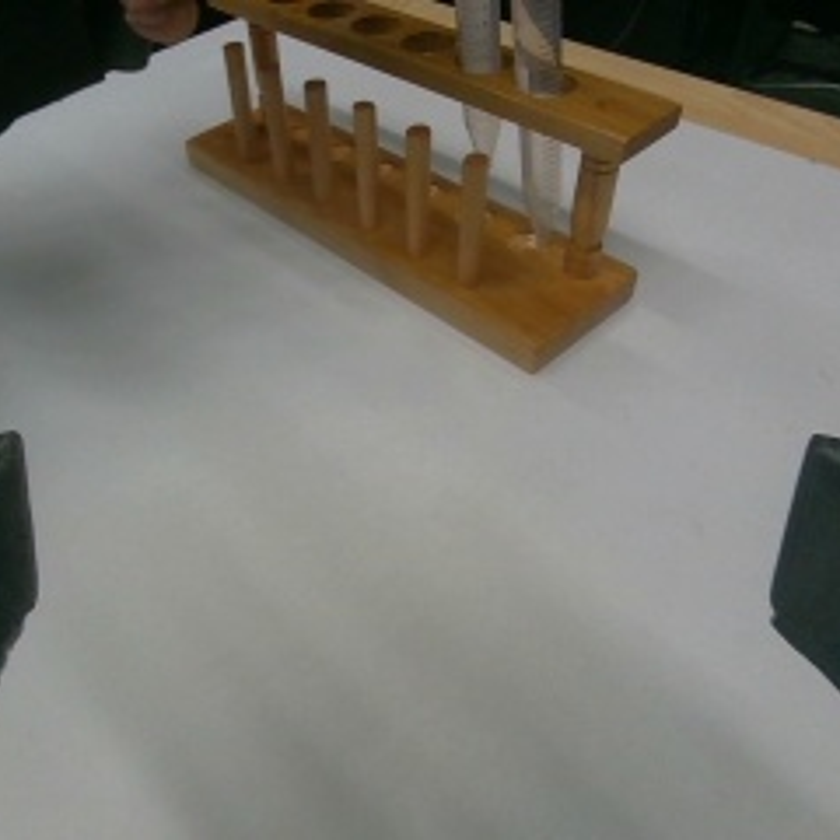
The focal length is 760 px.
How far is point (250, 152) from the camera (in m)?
0.394
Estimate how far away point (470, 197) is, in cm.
28.3
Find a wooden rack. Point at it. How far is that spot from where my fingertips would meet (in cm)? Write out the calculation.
Where the fingertips would meet: at (384, 463), depth ≈ 11.2 cm
Wooden rack: at (414, 222), depth ≈ 31.8 cm
Ahead = object depth - fingertip depth = 31.8 - 11.2 = 20.6 cm
Right of the fingertips ≈ 2.9 cm
Down from the fingertips ≈ -8.9 cm
Straight-line distance = √(ahead² + right² + down²) = √(20.6² + 2.9² + (-8.9)²) = 22.6 cm
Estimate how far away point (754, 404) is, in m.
0.281
